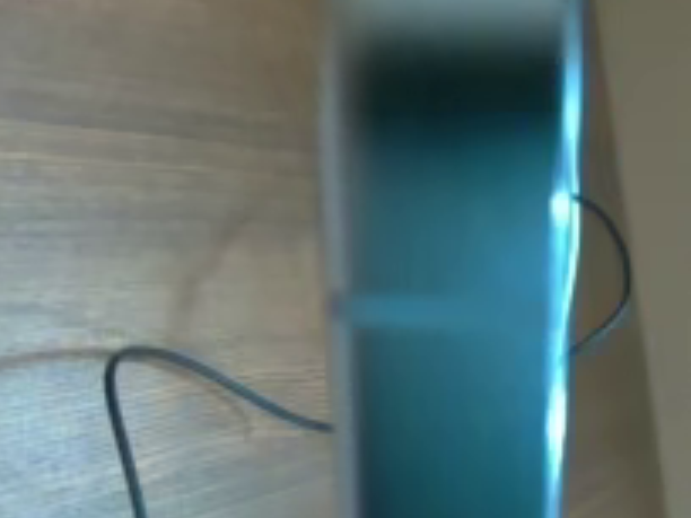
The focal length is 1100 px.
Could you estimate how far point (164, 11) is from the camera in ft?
1.711

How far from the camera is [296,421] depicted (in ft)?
1.825

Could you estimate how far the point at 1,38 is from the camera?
1.461 ft

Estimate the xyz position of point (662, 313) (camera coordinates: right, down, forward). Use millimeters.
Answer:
(280, 48, 944)

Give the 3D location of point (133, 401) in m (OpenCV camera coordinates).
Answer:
(-0.087, 0.060, 0.474)

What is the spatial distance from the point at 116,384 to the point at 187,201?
0.096 m

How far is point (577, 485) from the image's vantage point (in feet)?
2.662

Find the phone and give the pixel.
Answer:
(458, 323)

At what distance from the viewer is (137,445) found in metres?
0.470

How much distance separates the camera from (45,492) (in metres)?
0.431

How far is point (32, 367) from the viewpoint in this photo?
43.5 cm

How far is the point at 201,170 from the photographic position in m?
0.527
